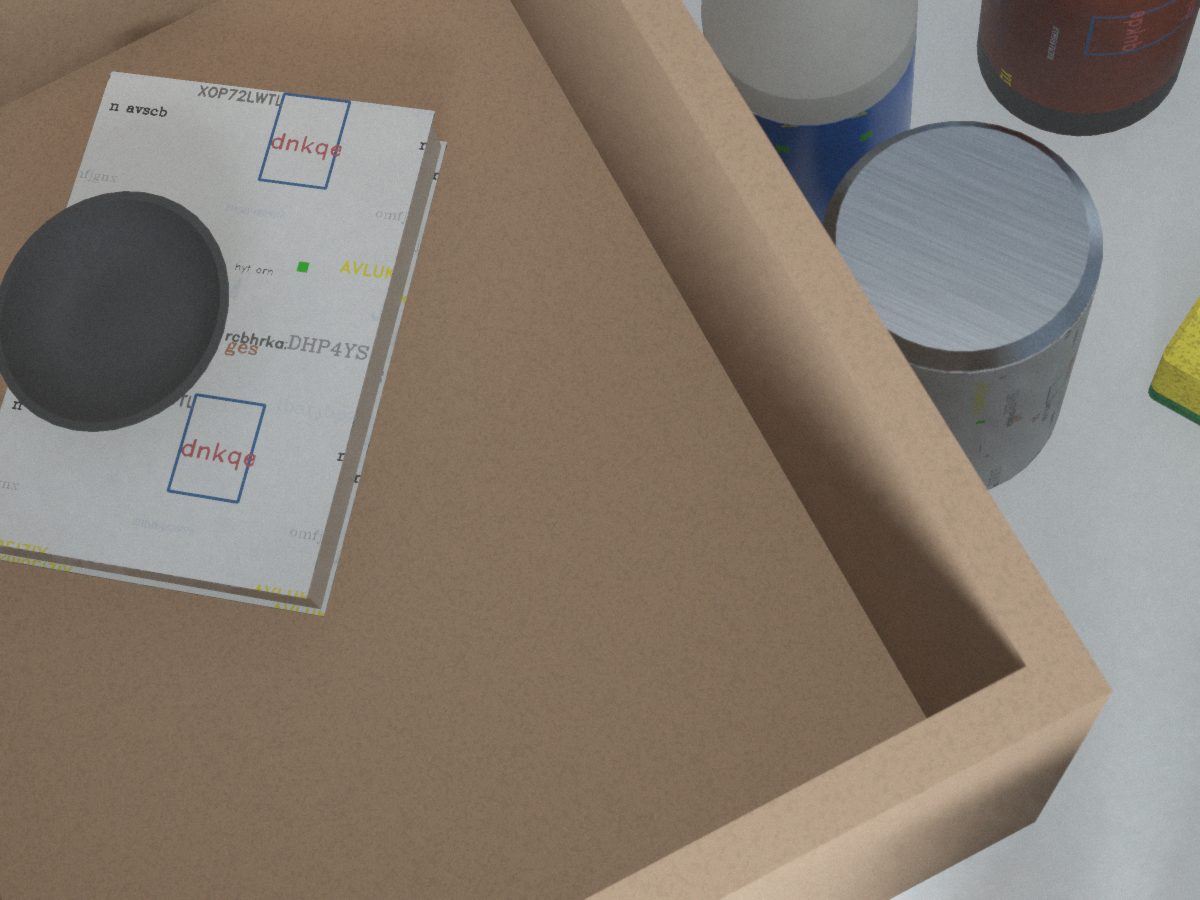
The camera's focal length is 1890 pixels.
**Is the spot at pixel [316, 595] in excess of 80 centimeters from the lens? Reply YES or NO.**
NO

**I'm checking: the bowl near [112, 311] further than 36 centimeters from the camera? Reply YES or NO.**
YES

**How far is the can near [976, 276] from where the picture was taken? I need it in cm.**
The camera is 49.5 centimeters from the can near [976, 276].

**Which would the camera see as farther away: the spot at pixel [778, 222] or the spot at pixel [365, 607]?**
The spot at pixel [365, 607] is the more distant one.

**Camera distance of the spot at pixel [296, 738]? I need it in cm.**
About 58.5 centimeters.

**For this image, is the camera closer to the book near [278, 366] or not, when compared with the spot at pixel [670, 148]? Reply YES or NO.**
NO

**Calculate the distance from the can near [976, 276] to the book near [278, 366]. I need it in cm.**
About 23.0 centimeters, straight-line.

